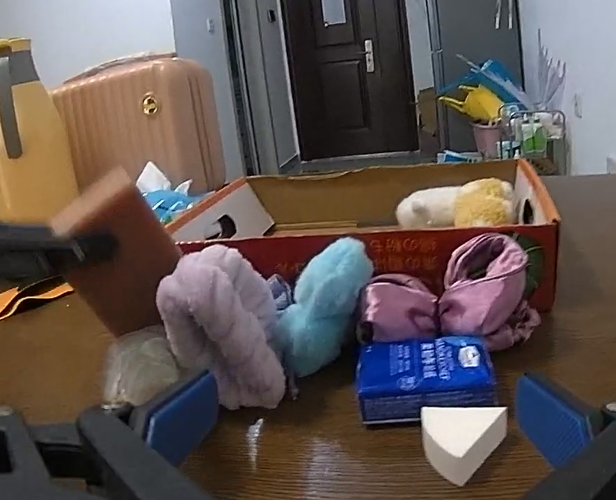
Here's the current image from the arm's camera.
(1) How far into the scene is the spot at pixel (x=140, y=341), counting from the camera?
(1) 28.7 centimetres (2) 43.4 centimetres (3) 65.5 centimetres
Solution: 1
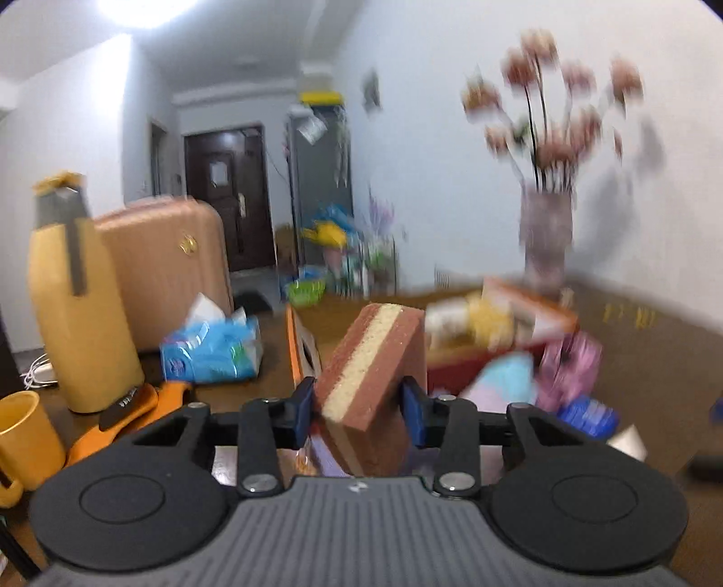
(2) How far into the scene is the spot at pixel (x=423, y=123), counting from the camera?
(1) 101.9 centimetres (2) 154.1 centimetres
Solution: 2
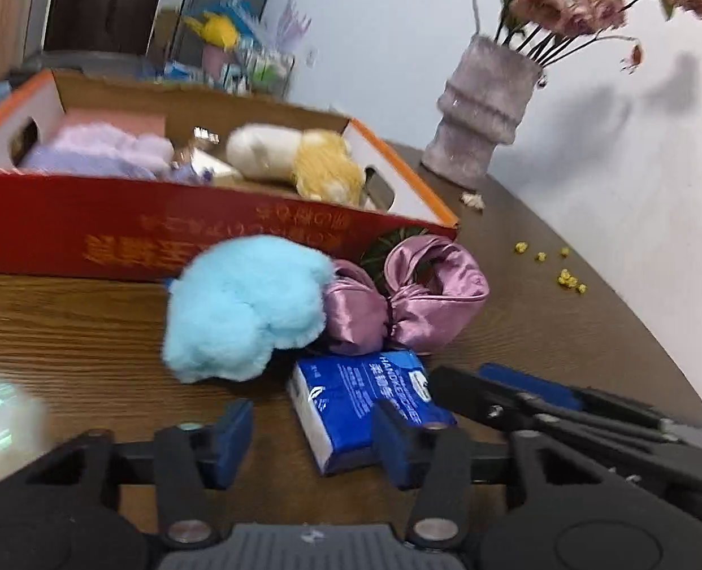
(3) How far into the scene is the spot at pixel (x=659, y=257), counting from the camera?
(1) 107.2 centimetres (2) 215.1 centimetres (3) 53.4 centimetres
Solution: 3
